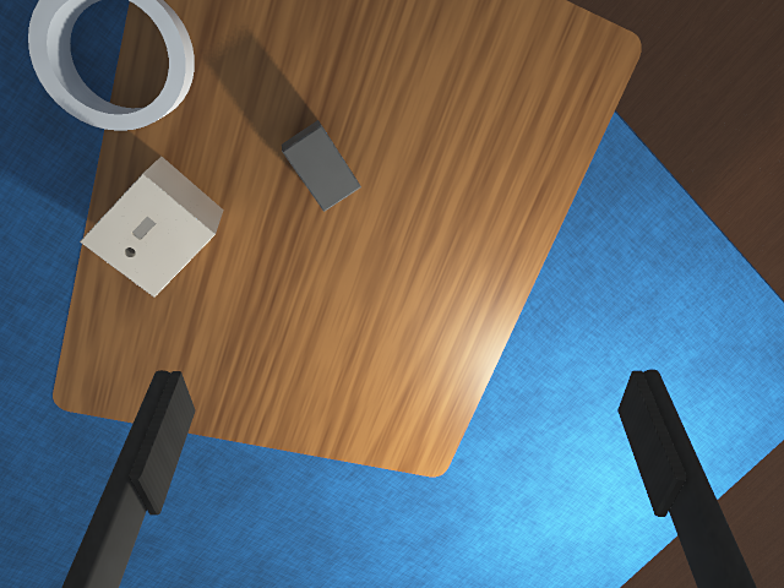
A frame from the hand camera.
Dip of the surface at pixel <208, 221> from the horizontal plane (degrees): 89°
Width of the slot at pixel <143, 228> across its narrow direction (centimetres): 0.8cm
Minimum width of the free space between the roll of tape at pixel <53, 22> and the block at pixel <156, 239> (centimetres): 2.7cm
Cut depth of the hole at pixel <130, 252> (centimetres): 0.9cm
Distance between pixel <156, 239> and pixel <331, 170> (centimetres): 14.0cm
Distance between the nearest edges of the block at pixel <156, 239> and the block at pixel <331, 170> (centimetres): 7.2cm
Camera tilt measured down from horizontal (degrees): 65°
